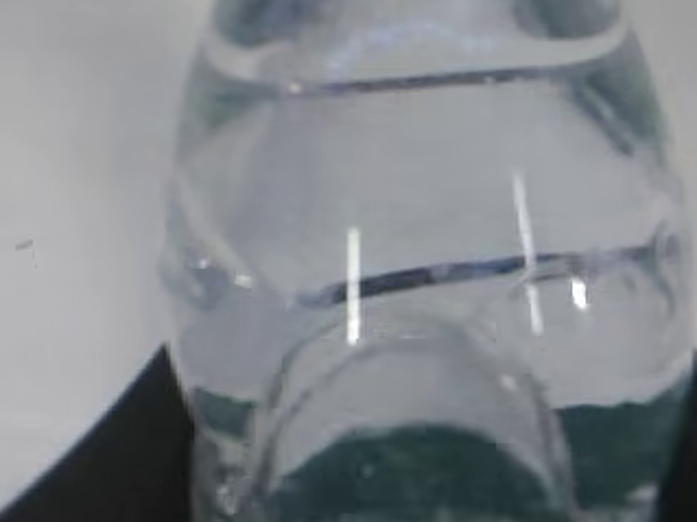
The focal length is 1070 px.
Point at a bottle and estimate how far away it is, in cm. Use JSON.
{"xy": [427, 143], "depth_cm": 20.6}
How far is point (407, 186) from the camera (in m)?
0.207
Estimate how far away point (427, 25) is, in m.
0.202
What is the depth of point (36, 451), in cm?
22.2
